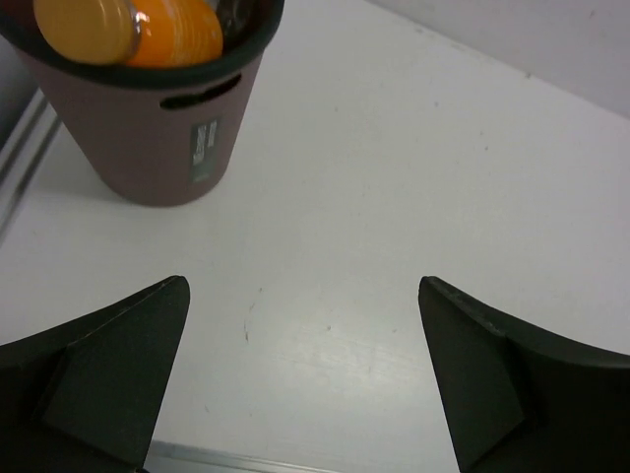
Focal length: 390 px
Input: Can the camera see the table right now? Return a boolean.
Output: true
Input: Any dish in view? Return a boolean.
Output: false
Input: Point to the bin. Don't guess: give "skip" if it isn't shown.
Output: (139, 139)
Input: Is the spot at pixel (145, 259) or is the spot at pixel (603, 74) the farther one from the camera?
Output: Out of the spot at pixel (145, 259) and the spot at pixel (603, 74), the one further from the camera is the spot at pixel (603, 74).
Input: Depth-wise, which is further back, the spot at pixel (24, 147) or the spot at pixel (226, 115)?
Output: Measured from the camera, the farther of the spot at pixel (24, 147) and the spot at pixel (226, 115) is the spot at pixel (24, 147).
